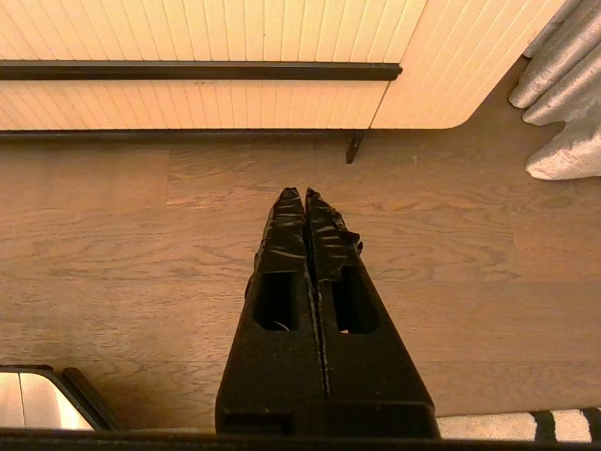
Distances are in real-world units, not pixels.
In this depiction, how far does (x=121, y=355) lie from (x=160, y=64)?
448 mm

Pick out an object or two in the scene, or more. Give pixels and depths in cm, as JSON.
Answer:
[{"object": "grey curtain", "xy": [595, 106], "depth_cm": 72.7}, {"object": "handle", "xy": [156, 69], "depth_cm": 48.9}]

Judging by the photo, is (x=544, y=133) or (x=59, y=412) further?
(x=544, y=133)

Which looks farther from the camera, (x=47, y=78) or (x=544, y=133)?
(x=544, y=133)

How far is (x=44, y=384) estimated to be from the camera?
0.392m

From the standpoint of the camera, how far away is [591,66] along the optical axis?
0.668 meters

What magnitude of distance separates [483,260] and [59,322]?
73.3 cm

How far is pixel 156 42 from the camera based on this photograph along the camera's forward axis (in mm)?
462

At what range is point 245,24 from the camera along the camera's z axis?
447 millimetres

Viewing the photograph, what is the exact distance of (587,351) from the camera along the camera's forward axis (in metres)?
0.699

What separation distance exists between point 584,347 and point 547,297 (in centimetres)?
9.2

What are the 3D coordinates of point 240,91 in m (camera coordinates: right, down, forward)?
(-0.084, -0.186, 0.558)

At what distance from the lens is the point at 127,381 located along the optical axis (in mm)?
614

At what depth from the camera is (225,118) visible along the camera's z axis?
0.616 meters

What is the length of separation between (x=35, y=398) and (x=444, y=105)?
64.0cm

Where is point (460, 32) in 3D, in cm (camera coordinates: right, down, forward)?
(18.3, -22.2, 48.1)

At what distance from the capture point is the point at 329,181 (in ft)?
2.496

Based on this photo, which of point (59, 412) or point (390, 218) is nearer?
point (59, 412)
